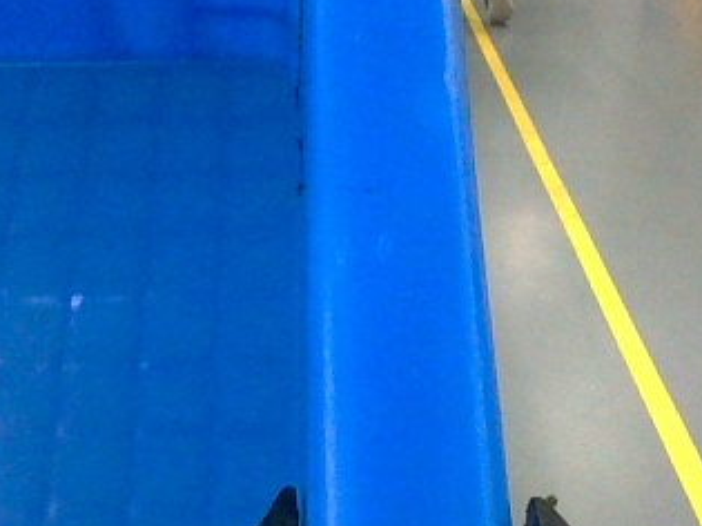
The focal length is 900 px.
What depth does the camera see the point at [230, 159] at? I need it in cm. approximately 27.2 centimetres
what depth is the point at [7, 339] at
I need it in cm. approximately 24.7 centimetres
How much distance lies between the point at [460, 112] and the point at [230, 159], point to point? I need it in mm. approximately 185 millimetres
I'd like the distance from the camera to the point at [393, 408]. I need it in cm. approximately 7.9 centimetres
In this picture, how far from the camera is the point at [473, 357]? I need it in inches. approximately 3.2 inches
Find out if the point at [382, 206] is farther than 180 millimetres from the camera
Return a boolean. false
